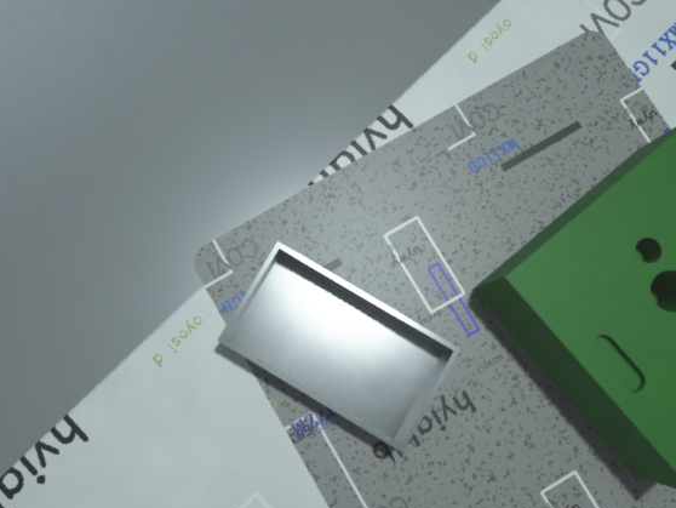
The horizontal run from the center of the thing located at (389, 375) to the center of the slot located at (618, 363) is 191 millimetres.
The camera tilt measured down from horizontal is 78°.
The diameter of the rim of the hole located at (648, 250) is 19 millimetres.
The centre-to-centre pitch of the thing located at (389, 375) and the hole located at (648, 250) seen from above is 228 millimetres.
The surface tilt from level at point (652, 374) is 0°.
